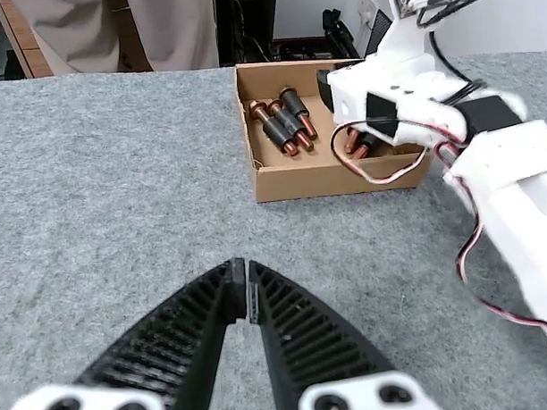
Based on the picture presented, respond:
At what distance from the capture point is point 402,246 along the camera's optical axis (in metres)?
0.321

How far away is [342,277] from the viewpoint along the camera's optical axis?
0.305 meters

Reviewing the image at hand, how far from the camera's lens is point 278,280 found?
11.6cm

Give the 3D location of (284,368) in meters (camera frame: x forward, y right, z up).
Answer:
(0.087, 0.002, -0.035)

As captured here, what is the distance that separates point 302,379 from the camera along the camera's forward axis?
84 millimetres

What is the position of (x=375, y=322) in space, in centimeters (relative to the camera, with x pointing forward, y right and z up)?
(28.2, 7.0, -8.1)

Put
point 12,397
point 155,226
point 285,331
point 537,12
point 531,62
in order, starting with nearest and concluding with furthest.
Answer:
point 285,331, point 12,397, point 155,226, point 531,62, point 537,12

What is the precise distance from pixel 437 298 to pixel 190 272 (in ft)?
0.594

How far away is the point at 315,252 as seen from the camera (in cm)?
32.0

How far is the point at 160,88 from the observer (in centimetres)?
46.7

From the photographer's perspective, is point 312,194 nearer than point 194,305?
No

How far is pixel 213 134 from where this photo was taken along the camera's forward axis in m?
0.414

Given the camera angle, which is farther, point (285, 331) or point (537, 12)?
point (537, 12)

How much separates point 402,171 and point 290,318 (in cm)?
25.7

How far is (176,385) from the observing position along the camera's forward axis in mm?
81

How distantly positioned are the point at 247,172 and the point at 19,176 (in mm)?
217

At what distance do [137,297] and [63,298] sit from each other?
55 millimetres

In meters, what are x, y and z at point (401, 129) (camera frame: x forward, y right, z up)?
(0.289, 0.090, 0.053)

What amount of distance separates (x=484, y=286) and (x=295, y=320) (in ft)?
0.820

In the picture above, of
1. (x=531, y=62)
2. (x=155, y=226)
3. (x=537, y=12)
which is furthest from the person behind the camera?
(x=537, y=12)

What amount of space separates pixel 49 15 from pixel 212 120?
1.836 feet

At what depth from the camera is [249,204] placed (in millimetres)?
353

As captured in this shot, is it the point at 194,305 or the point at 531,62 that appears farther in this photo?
the point at 531,62
